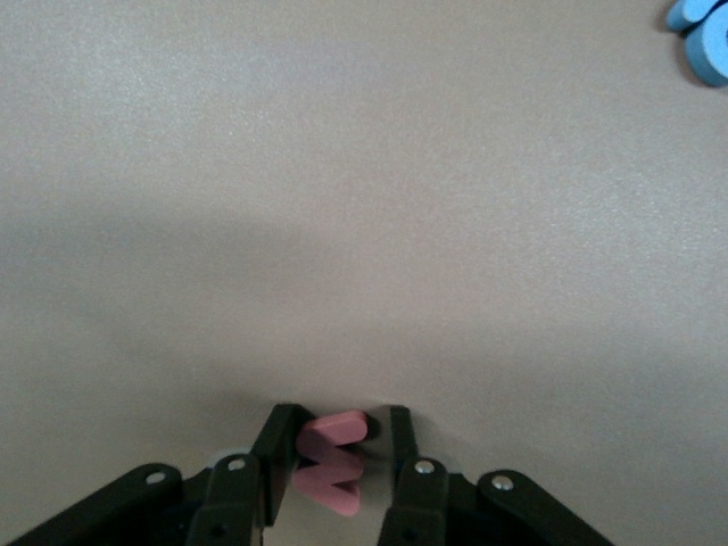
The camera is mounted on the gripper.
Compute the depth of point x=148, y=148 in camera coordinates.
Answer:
14.7cm
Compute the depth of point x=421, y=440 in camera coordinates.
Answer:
15.6cm
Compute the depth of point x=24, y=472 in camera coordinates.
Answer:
16.1cm
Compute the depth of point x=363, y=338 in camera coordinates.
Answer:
15.2cm
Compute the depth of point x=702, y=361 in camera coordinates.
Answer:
15.1cm
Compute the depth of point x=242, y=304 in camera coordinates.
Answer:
15.2cm
